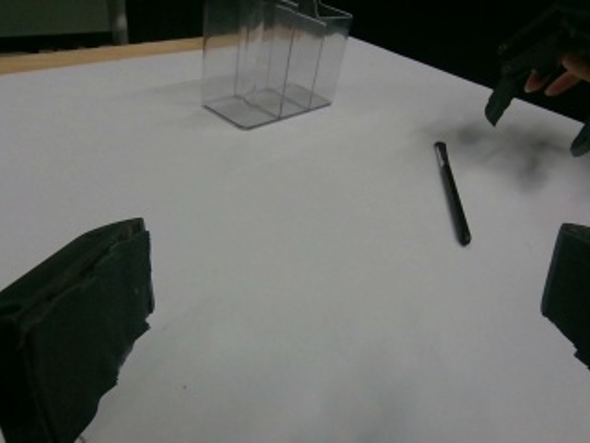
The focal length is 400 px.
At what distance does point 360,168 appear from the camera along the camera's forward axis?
313 mm

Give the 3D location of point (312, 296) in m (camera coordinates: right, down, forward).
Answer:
(0.009, 0.037, 0.200)

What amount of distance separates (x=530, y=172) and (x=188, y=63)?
0.364m

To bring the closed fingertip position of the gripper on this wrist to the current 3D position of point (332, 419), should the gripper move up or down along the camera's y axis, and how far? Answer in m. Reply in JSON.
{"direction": "down", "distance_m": 0.069}

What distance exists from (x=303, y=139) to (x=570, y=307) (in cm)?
27.4

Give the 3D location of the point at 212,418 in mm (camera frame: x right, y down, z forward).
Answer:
(-30, 71, 145)

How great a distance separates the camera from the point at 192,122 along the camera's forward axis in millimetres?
326

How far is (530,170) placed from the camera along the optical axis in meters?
0.369

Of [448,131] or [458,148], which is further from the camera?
[448,131]

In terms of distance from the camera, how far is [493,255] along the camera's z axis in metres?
0.254

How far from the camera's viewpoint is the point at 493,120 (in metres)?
0.375

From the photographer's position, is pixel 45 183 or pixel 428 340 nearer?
pixel 428 340

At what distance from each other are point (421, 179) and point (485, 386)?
17.9cm

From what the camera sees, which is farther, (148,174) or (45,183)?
(148,174)

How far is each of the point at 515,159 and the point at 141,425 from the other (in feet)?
1.273

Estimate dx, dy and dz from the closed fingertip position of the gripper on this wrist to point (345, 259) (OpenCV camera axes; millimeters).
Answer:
(15, 15, 114)

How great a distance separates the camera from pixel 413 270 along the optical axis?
0.229m

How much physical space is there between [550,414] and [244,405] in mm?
133

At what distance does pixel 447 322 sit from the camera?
0.663 feet

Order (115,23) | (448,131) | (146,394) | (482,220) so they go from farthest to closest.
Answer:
(115,23), (448,131), (482,220), (146,394)

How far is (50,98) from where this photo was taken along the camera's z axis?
31.8 cm

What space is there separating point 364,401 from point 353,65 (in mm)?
472

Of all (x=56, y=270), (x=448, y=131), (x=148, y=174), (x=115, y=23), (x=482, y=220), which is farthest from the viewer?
(x=115, y=23)

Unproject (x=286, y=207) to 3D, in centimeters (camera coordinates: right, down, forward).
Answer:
(-0.5, -0.9, 25.6)

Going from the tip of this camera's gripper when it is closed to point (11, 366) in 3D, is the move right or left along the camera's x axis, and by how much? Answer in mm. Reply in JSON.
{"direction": "left", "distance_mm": 53}

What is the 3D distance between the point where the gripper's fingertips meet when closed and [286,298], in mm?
92

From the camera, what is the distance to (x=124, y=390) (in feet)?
0.485
